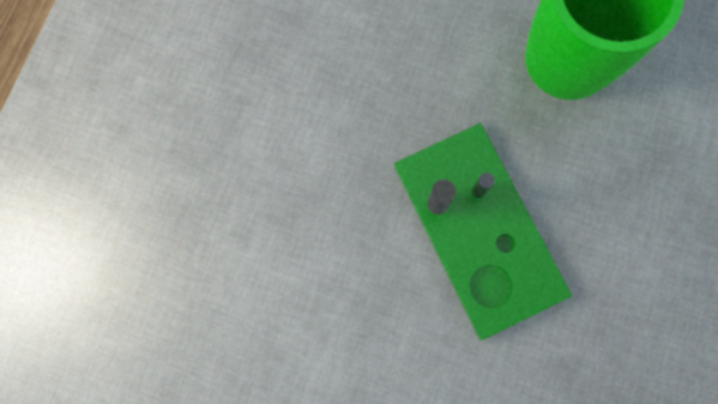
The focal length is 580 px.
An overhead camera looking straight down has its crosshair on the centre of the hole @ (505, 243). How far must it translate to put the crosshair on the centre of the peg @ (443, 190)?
4cm.
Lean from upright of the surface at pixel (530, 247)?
90 deg.
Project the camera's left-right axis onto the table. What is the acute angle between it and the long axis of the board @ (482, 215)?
65 deg.
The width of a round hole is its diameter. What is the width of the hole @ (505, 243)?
1cm.
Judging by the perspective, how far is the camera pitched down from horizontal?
79 deg.
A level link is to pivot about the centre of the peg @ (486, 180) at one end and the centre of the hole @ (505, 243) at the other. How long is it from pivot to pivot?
3cm.
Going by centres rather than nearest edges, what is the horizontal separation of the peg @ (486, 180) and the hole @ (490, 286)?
5cm.
